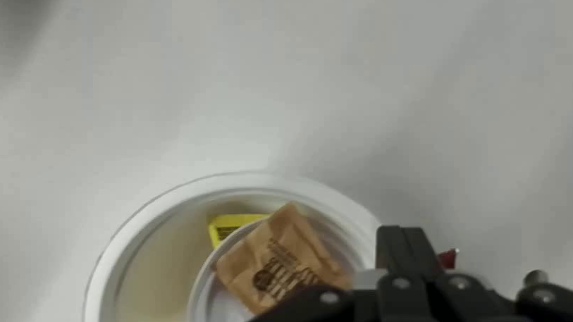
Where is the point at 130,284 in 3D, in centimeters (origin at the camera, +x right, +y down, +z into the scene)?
(-7.2, 5.7, 23.9)

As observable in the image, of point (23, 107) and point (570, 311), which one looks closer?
point (570, 311)

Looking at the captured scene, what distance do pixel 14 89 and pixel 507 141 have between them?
0.251 meters

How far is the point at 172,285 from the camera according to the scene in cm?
26.4

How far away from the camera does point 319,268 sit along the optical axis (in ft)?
0.772

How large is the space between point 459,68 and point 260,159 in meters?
0.111

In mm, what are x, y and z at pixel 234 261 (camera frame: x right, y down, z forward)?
(-23, 45, 227)

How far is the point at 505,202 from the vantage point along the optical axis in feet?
0.901

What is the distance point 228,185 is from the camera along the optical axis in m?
0.219

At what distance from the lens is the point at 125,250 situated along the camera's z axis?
221 millimetres

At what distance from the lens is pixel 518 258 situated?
28.0 centimetres

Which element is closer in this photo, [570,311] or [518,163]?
[570,311]

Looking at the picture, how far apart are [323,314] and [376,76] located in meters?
0.174

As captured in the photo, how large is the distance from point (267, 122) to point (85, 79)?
0.092 m

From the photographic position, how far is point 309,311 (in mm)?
112

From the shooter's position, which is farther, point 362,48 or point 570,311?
point 362,48

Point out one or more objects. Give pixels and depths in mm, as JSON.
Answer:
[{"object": "smaller round dish", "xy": [223, 318], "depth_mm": 235}, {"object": "white bowl", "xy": [149, 307], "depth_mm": 253}, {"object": "brown paper packet", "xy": [279, 265], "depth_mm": 231}, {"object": "yellow packet", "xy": [226, 223], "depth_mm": 250}]

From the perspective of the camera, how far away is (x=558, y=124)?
26.7cm
